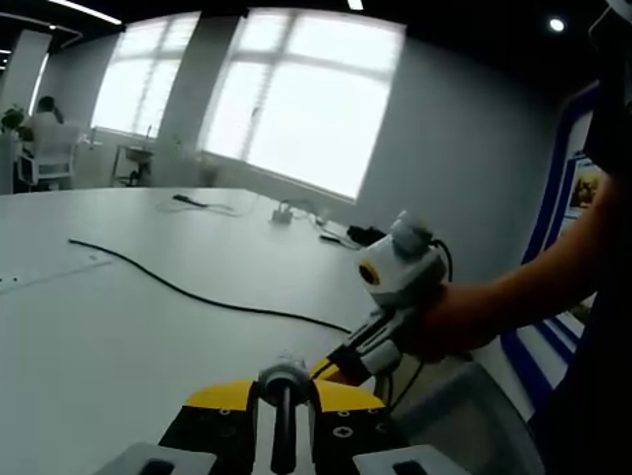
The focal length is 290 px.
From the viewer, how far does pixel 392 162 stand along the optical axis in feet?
7.456

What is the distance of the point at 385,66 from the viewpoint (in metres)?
2.199

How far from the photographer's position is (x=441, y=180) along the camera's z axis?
2.166 m

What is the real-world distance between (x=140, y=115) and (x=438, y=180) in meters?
3.611

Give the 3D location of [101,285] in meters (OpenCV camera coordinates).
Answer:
(-0.390, 0.084, 0.415)

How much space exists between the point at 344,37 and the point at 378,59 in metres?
0.410

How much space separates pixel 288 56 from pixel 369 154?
128.7 cm

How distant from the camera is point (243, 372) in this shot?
37.3cm

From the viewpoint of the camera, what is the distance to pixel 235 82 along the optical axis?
2650 mm

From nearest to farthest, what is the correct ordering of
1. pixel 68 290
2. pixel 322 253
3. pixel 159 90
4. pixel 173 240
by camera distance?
pixel 68 290 < pixel 173 240 < pixel 322 253 < pixel 159 90

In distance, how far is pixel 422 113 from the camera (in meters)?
2.145

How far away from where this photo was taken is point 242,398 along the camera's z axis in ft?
0.288

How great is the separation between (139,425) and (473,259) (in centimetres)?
245.1

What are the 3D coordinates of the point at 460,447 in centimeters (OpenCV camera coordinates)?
(17.3, 23.0, 23.2)

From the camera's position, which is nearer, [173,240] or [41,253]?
[41,253]

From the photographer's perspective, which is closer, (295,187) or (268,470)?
(268,470)

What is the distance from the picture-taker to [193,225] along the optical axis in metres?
0.938

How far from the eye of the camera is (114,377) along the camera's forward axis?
25.8 centimetres

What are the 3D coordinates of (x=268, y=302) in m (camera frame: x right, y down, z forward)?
(-0.102, 0.141, 0.606)

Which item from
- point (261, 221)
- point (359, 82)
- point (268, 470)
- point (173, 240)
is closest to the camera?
point (268, 470)

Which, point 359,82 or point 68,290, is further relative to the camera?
point 359,82

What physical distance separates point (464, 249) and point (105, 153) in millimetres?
4151

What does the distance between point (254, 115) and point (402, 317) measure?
278.8 cm
